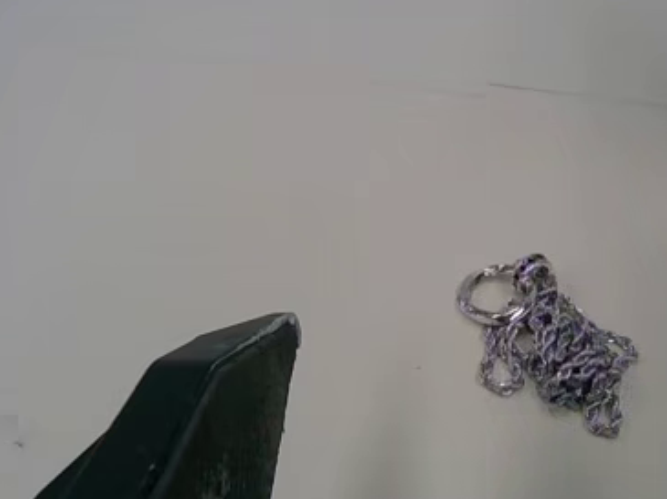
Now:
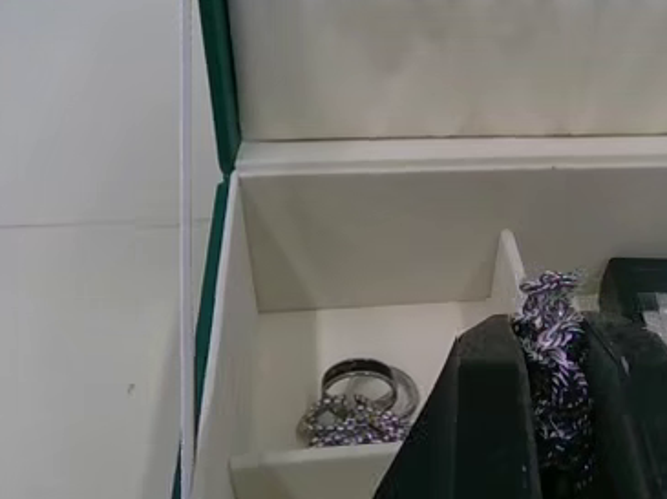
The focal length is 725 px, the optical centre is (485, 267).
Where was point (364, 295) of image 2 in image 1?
out of view
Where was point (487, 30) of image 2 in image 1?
out of view
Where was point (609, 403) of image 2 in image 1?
on the gripper
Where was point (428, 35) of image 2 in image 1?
out of view
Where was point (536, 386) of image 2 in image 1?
on the gripper
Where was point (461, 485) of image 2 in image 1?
on the gripper
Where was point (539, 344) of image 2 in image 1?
on the gripper
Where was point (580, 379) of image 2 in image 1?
on the gripper
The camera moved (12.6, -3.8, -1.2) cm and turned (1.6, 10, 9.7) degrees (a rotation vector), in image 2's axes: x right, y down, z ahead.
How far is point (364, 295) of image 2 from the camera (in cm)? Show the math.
In image 1: out of view, so can't triangulate
Depth by eye ≈ 23.1 cm
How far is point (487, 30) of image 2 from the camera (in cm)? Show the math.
In image 1: out of view, so can't triangulate
Depth by eye ≈ 21.8 cm
